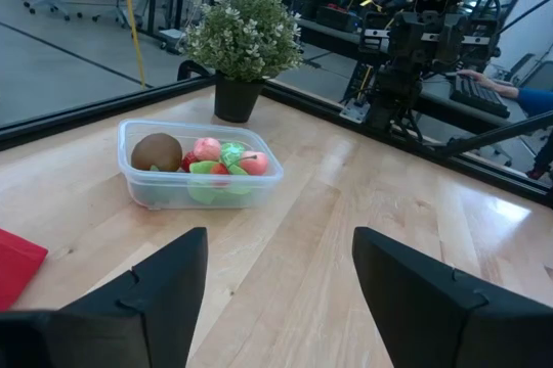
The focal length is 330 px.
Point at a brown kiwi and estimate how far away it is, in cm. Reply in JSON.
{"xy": [159, 149], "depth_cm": 35.8}
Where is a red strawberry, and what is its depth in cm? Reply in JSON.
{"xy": [190, 158], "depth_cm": 37.8}
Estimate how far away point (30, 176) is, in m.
0.339
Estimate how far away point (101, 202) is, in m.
0.332
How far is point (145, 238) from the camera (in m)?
0.306
